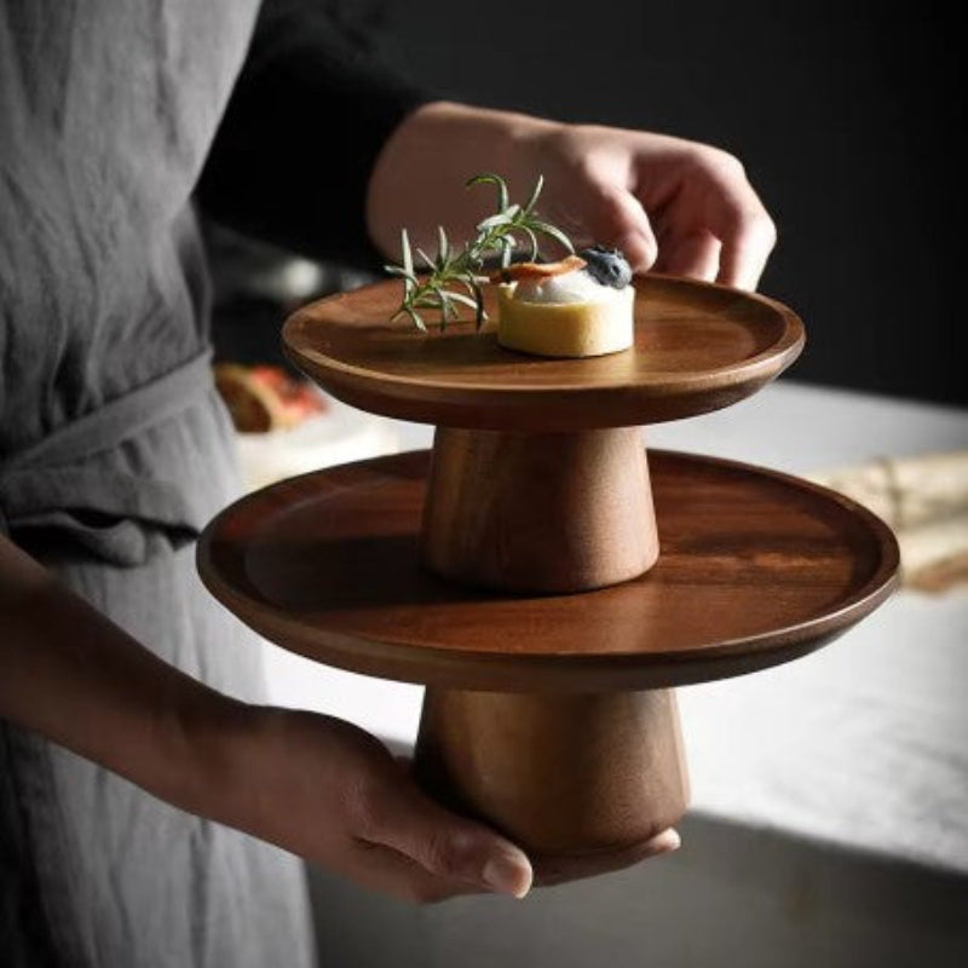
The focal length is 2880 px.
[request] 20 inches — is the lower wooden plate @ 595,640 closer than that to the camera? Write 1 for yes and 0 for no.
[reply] 0
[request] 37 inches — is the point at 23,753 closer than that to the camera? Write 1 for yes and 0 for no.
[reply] 0
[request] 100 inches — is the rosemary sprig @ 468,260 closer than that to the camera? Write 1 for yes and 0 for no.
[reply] 1
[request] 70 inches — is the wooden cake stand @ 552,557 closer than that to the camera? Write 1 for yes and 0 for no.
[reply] 1
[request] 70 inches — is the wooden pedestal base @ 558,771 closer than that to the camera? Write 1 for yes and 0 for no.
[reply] 1
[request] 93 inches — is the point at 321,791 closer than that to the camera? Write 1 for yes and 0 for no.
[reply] 1
